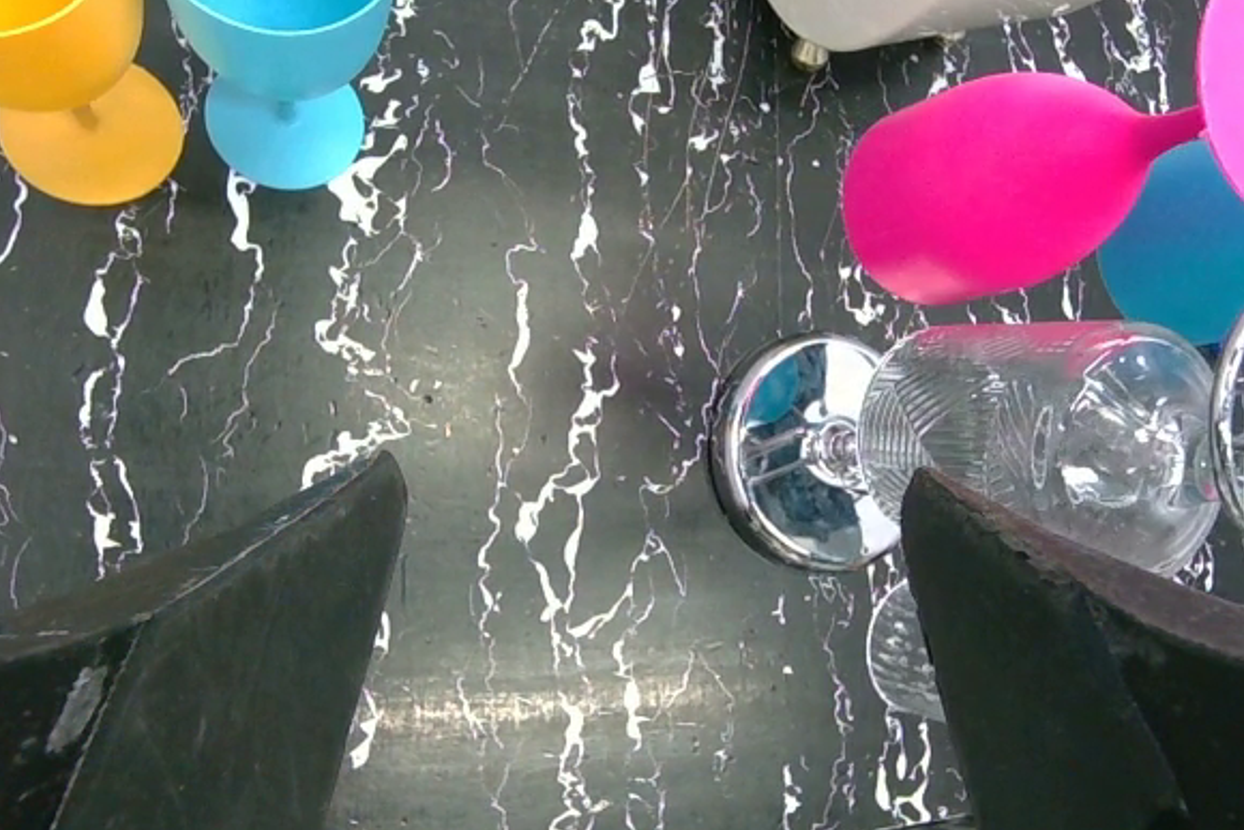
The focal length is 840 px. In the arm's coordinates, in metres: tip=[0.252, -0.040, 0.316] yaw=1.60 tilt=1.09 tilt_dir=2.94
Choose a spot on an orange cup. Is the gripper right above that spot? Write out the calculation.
Orange cup: pixel (89, 127)
Where the gripper would land: (414, 499)
Gap right in the image ≈ -0.157 m
Gap up in the image ≈ 0.166 m
Image right, in the arm's axes = (cos(yaw), sin(yaw)) = (cos(1.60), sin(1.60)) = (-0.029, 1.000)
Image up, in the arm's axes = (-sin(yaw), cos(yaw)) = (-1.000, -0.029)
Move = gap right × image right + gap up × image up = -0.157 × (-0.029, 1.000) + 0.166 × (-1.000, -0.029) = (-0.161, -0.162) m
New position = tip + move = (0.252, -0.040) + (-0.161, -0.162) = (0.091, -0.202) m
Length of the move = √((-0.161)² + (-0.162)²) = 0.228 m
Lined up (within 0.02 m)? 0.228 ≥ 0.02, so no
